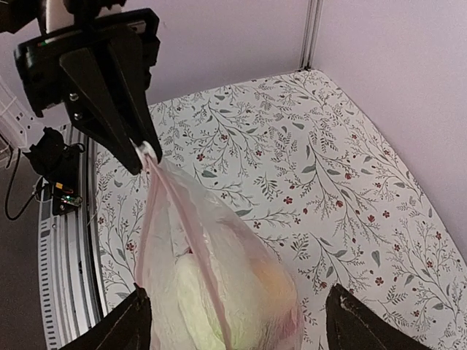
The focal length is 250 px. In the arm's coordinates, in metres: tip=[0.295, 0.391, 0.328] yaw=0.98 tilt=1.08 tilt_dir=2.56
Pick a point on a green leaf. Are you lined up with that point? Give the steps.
Green leaf: at (206, 174)
Spot straight below the gripper: (240, 324)
Offset right in the picture ≈ -0.062 m
Offset up in the picture ≈ 0.288 m
Picture right, in the arm's axes = (cos(yaw), sin(yaw)) = (cos(0.98), sin(0.98)) = (0.557, 0.830)
Picture up, in the arm's axes = (-sin(yaw), cos(yaw)) = (-0.830, 0.557)
Move = offset right · picture right + offset up · picture up = -0.062 · (0.557, 0.830) + 0.288 · (-0.830, 0.557) = (-0.274, 0.109) m
Target = tip + move = (0.295, 0.391) + (-0.274, 0.109) = (0.021, 0.500) m
Distance to move = √((-0.274)² + 0.109²) = 0.295 m
Lined up (within 0.02 m)? 0.295 ≥ 0.02, so no
